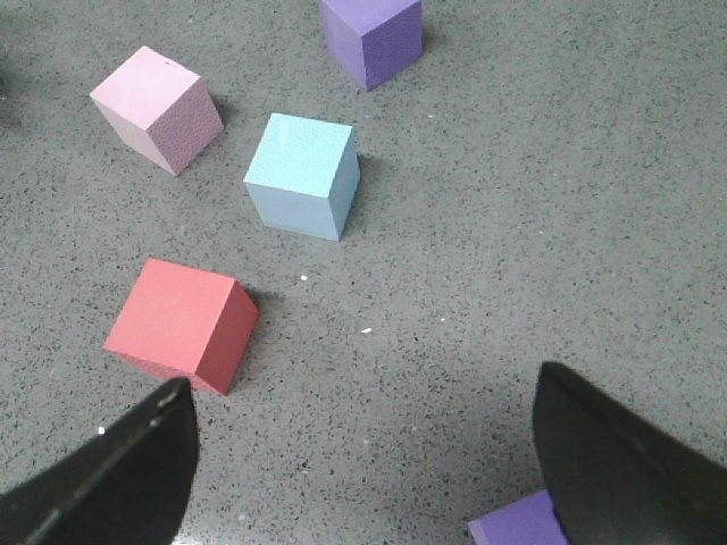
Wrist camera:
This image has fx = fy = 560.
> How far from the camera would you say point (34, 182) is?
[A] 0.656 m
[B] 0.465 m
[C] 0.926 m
B
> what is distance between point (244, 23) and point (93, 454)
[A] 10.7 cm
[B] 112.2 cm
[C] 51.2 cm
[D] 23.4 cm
C
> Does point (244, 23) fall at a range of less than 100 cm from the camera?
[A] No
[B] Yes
B
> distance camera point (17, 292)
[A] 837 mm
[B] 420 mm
B
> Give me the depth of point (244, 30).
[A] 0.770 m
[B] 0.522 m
B
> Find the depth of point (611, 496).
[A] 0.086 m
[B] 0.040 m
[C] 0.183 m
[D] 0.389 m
A
